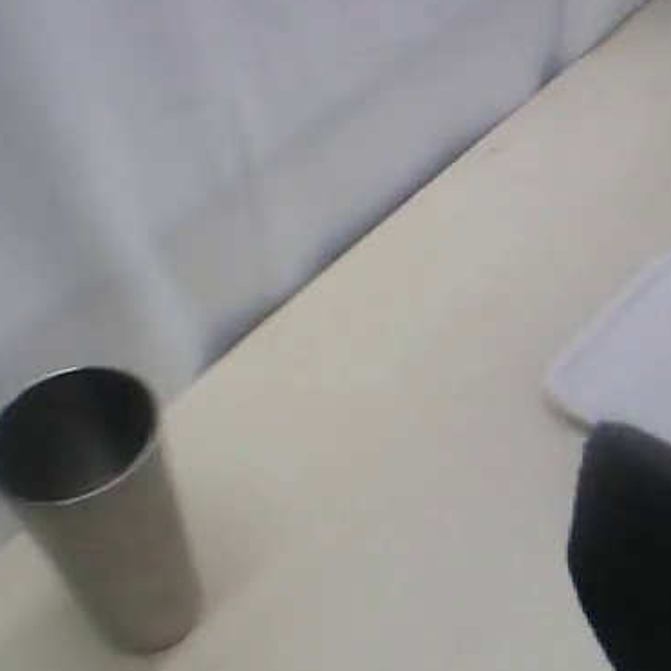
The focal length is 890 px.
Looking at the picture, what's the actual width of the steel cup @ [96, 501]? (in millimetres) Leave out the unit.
69
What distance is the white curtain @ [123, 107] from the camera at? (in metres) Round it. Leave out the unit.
0.53
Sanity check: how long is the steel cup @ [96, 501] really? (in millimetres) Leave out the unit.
151
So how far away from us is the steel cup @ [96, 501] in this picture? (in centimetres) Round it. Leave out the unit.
39
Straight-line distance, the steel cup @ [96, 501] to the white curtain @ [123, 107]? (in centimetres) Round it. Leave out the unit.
24
